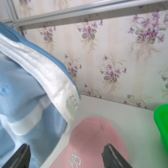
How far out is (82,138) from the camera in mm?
313

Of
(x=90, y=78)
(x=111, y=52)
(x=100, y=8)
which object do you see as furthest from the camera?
(x=90, y=78)

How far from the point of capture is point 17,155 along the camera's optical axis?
0.241ft

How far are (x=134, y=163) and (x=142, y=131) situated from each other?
118 millimetres

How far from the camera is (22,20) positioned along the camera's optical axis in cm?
54.9

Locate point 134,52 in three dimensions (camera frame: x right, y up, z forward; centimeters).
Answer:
(19.0, 11.4, 48.8)

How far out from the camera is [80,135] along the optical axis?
0.32 meters

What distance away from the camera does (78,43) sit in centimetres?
55.5

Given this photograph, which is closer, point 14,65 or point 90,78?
point 14,65

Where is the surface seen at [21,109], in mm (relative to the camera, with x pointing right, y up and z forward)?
(-55, -21, 91)

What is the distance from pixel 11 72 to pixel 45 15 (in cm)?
49.6

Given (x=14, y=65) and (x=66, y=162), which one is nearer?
(x=14, y=65)

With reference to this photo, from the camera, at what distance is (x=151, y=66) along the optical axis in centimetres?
48.9

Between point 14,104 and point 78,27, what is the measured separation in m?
0.50

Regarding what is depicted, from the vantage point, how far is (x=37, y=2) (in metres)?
0.52

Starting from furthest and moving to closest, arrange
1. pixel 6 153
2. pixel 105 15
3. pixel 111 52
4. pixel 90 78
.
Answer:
pixel 90 78
pixel 111 52
pixel 105 15
pixel 6 153

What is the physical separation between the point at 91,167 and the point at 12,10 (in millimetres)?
751

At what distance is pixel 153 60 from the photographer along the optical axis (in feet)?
1.57

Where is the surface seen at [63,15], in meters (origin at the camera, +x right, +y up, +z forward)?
(-0.089, 0.264, 0.465)

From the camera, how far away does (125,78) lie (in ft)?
1.79

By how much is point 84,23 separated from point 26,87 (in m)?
0.48

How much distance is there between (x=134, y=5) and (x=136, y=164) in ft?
1.45

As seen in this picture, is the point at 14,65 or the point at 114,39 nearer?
the point at 14,65
